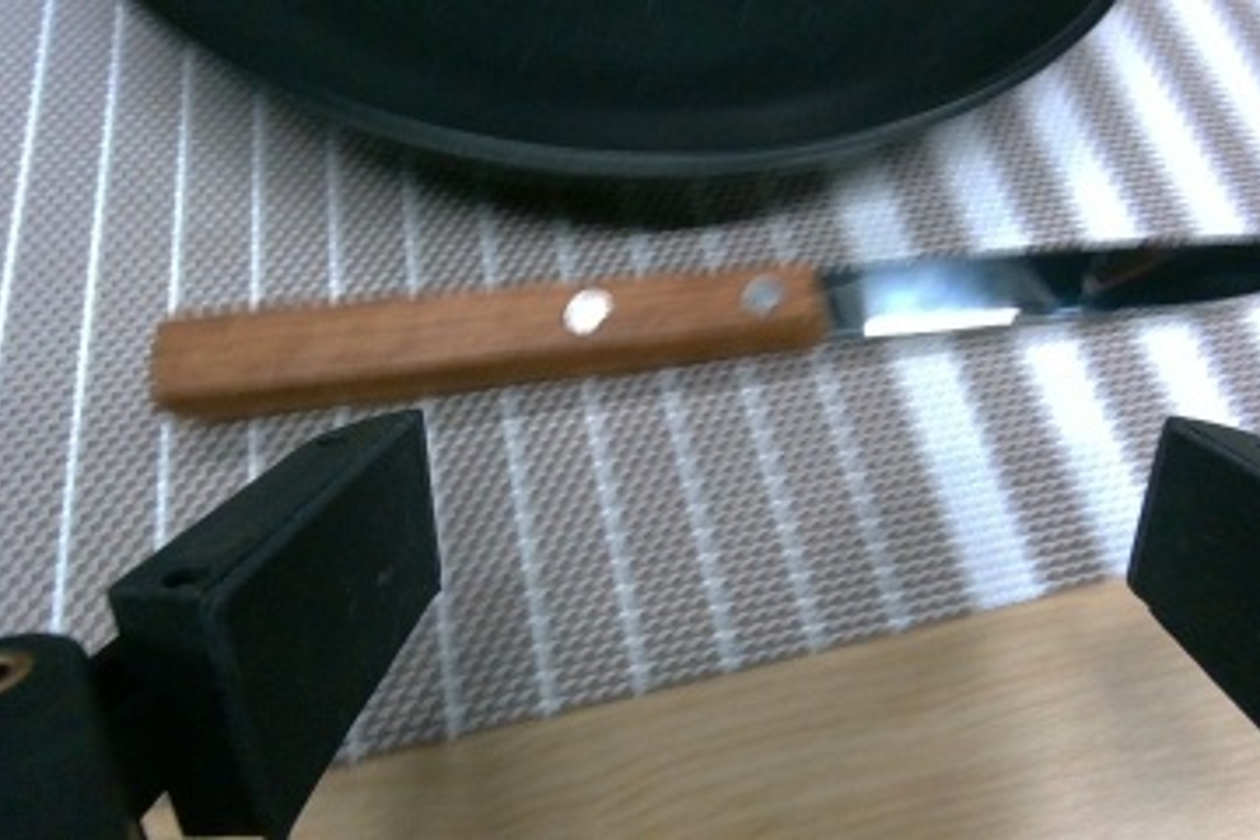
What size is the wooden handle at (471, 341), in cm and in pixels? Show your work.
Actual span ≈ 9.8 cm
Endpoints: (150, 374), (822, 307)
Span in pixels = √((822 − 150)² + (374 − 307)²) = 675 px
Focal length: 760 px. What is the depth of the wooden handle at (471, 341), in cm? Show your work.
Distance from the camera = focal length × actual span / span in pixels = 760 × 9.8 / 675 = 11.0 cm
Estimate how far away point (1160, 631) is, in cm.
11.3
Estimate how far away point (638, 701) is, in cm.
10.4
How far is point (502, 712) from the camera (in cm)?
10.2
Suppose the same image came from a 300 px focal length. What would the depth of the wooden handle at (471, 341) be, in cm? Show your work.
Distance from the camera = focal length × actual span / span in pixels = 300 × 9.8 / 675 = 4.4 cm
